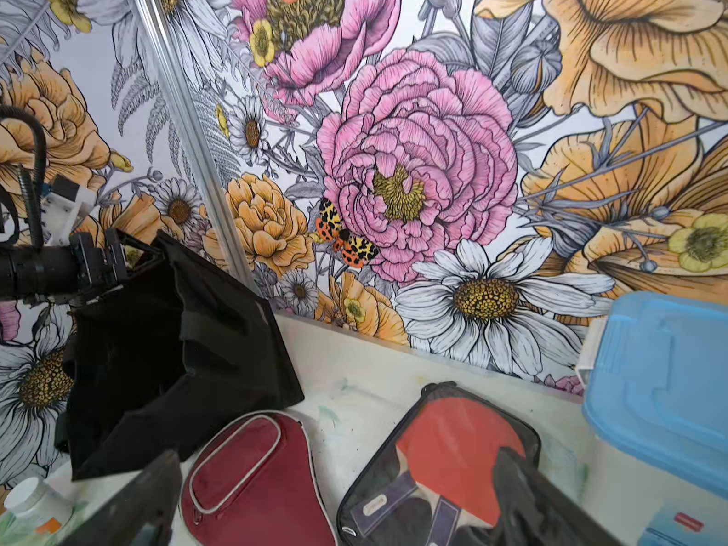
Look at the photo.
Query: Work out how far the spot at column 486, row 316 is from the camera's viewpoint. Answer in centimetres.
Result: Roughly 57.9 centimetres from the viewpoint.
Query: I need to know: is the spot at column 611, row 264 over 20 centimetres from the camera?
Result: yes
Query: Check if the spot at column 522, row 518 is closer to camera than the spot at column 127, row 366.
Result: yes
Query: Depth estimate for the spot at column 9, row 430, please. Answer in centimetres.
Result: Around 45.3 centimetres.
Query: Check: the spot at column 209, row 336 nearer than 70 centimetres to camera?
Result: yes
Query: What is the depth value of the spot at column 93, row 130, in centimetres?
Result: Approximately 52.1 centimetres.
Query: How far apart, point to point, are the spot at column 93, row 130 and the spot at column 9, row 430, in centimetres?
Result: That's roughly 50.4 centimetres.
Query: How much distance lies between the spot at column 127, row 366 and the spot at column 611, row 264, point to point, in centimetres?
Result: The distance is about 75.8 centimetres.
